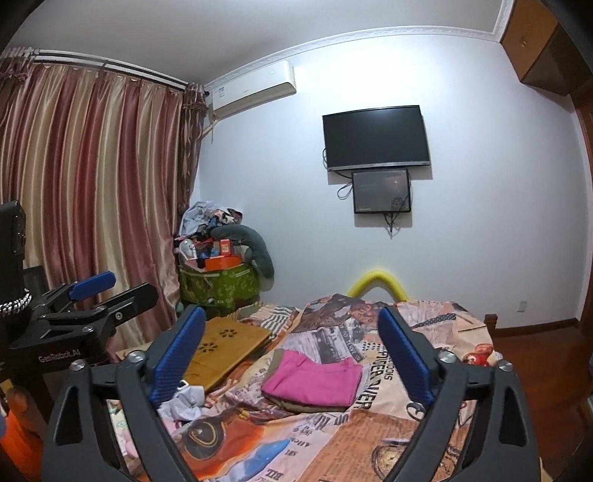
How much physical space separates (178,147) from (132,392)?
7.890ft

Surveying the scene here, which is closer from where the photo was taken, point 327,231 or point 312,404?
point 312,404

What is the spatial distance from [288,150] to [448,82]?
1450 mm

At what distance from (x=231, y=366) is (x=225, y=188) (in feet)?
5.76

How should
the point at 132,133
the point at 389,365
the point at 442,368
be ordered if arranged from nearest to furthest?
the point at 442,368, the point at 389,365, the point at 132,133

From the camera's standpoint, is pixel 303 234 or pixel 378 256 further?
pixel 303 234

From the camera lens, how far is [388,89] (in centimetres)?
138.9

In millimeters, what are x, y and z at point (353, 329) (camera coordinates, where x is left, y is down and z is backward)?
(-217, 334, -819)

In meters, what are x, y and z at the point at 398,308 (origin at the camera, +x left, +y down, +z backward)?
(-0.419, 0.274, -0.859)

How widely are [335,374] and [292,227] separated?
55.98 inches

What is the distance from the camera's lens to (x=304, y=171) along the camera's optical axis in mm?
1769

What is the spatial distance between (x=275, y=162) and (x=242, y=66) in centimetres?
117.2

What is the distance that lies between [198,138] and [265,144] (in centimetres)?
82.8

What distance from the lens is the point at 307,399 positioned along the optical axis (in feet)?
1.55

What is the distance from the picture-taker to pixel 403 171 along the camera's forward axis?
54.79 inches

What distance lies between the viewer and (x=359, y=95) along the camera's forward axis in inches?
58.68

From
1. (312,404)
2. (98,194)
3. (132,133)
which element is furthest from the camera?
(132,133)

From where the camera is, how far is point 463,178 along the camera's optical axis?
127.1 centimetres

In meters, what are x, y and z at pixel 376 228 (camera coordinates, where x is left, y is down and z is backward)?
(-0.569, -0.091, -1.594)

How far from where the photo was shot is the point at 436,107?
1.26 meters

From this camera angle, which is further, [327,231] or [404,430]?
[327,231]

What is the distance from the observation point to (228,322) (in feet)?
3.45

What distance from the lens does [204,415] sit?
0.43 m
